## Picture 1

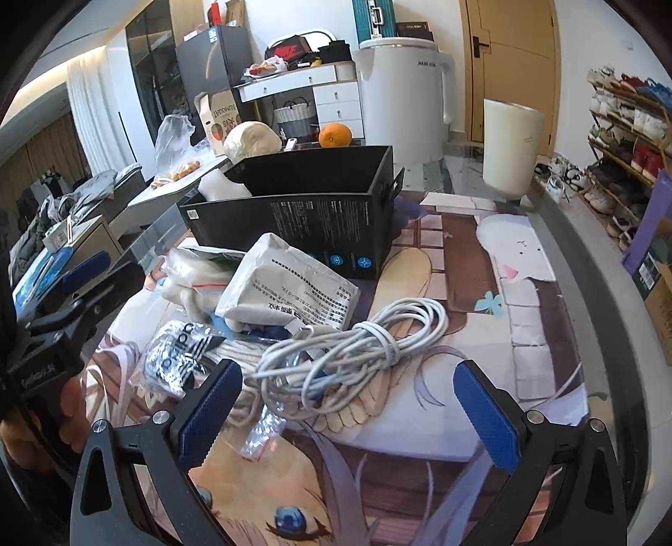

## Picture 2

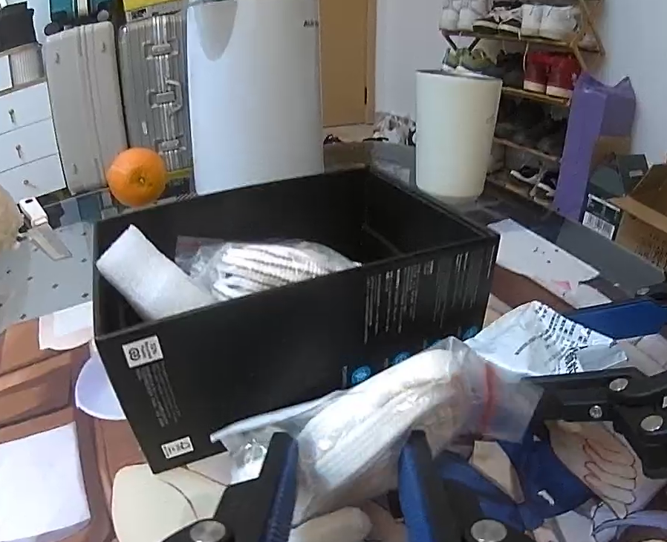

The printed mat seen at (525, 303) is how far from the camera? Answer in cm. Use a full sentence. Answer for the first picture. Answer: The scene depth at the printed mat seen at (525, 303) is 16.5 centimetres.
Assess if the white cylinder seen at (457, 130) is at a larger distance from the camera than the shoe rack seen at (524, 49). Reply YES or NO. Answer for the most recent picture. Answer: NO
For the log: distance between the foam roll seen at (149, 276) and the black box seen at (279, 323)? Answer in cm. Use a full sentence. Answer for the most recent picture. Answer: A straight line from the foam roll seen at (149, 276) to the black box seen at (279, 323) would be 5.6 centimetres long.
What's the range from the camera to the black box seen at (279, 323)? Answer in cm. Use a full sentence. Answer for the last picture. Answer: The distance between the lens and the black box seen at (279, 323) is 16.5 centimetres.
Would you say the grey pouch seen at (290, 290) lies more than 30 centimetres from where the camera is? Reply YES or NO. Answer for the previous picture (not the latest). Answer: NO
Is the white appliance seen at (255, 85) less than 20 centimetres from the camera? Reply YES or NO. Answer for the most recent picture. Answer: NO
